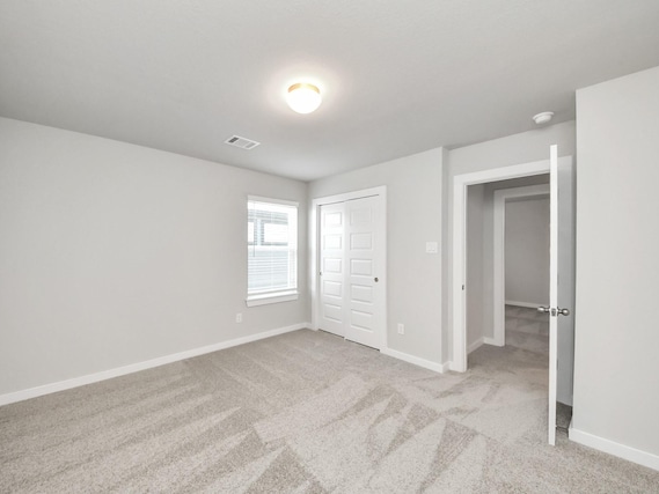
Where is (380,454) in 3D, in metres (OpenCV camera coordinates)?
(0.32, 1.34, 1.86)

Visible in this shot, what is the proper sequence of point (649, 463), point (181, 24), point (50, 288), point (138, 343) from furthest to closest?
point (138, 343), point (50, 288), point (649, 463), point (181, 24)

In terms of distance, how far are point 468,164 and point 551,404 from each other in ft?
7.42

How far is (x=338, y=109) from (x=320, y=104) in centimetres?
17

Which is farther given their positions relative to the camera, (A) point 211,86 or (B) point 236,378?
(B) point 236,378

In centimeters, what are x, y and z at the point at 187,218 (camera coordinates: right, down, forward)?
(-175, -35, 346)

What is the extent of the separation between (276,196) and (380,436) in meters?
3.38

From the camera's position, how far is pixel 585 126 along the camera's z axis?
6.66ft

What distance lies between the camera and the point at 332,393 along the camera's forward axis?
2.62 meters

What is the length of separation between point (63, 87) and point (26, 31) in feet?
1.88

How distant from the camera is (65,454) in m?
1.82

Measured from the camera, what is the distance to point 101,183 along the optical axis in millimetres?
2858

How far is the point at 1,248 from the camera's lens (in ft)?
7.77

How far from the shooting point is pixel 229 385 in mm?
2747

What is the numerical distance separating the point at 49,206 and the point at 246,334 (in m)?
2.57

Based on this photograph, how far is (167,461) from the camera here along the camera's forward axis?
177 cm

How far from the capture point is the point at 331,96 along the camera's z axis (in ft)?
6.89

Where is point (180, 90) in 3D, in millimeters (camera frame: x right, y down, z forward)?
(-1065, -1110, 2014)

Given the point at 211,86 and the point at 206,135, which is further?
the point at 206,135

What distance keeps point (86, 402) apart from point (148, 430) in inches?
34.6

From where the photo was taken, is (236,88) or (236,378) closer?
(236,88)

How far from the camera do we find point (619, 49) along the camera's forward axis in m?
1.65

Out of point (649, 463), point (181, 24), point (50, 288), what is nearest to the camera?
point (181, 24)
